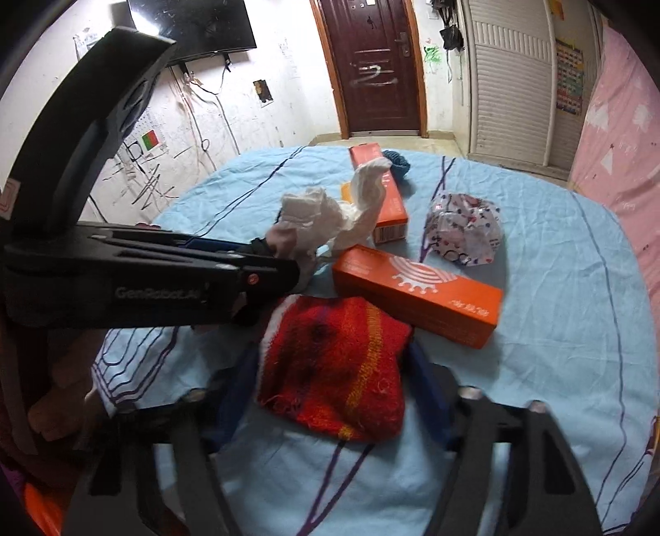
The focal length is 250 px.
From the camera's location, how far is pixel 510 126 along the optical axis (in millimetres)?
1327

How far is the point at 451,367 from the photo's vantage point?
0.11 metres

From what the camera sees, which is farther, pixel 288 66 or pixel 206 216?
pixel 288 66

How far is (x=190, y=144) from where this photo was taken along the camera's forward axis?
95.6 cm

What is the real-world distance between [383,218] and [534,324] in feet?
0.39

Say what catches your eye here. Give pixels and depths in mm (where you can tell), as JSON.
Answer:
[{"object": "red knit cloth", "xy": [332, 367], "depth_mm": 102}, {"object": "white crumpled tissue", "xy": [330, 214], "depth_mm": 135}, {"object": "light blue sheet", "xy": [557, 330]}]

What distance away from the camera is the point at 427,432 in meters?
0.09

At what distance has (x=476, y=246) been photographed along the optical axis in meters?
0.14

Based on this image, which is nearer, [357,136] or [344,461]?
[344,461]

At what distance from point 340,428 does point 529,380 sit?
101 millimetres

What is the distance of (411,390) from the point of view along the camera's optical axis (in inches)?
4.30

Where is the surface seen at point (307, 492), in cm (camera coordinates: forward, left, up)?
(8.5, 1.1, -9.6)

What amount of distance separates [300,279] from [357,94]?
103.66 inches

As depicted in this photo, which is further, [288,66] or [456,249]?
[288,66]

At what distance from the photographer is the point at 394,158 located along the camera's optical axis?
21.1 centimetres

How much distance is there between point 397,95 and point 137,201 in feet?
7.73

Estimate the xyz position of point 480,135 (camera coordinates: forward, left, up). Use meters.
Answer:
(1.499, -1.178, 1.145)

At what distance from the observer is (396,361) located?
0.10m
